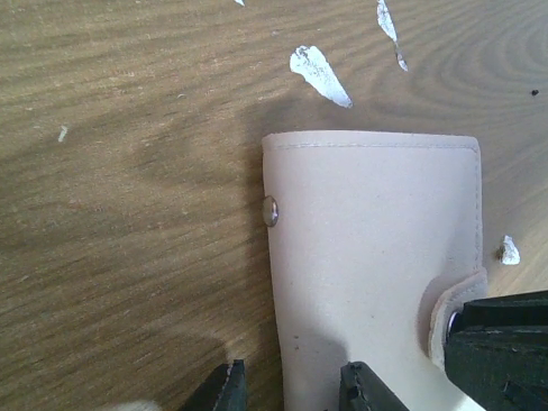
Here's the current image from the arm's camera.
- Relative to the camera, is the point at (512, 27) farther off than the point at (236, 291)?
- yes
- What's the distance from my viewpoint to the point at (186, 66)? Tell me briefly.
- Close to 3.6 in.
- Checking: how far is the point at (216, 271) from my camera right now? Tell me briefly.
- 3.7 in, roughly.
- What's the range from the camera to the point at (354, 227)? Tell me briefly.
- Close to 3.8 in.
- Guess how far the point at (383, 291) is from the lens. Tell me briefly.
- 4.1 in.
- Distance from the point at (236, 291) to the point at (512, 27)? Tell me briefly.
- 6.5 in
